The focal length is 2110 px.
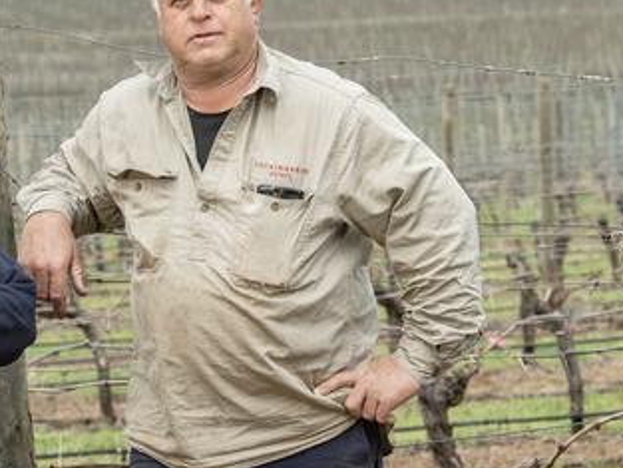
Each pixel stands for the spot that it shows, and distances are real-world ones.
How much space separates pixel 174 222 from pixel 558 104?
17838 mm

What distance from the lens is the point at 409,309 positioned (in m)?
4.06

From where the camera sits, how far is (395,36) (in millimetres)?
40431

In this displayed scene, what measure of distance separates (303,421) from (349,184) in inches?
18.0

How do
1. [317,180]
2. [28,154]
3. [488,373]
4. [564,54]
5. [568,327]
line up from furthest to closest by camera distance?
[564,54]
[28,154]
[488,373]
[568,327]
[317,180]

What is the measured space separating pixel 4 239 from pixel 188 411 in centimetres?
84

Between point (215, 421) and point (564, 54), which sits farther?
point (564, 54)

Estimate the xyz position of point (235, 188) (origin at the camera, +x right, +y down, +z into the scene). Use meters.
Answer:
(-0.14, -0.08, 3.92)

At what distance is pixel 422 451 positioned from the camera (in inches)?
357

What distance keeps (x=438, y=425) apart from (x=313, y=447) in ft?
7.11

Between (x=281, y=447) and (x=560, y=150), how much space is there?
710 inches

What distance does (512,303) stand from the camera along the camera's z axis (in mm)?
13848

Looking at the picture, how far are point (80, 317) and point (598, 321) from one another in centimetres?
484

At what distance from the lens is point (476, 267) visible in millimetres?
4046

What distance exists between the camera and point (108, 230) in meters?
4.44

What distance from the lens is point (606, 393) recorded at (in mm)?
10615

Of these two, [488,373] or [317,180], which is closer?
[317,180]

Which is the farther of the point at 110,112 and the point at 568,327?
the point at 568,327

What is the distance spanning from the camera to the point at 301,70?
401 cm

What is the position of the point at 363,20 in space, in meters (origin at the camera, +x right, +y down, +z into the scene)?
(1.05, -4.31, 42.68)

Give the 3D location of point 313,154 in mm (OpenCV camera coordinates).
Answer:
(4, -148, 3931)

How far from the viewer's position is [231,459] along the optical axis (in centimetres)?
397

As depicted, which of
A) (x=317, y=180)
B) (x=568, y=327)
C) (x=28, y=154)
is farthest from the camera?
(x=28, y=154)
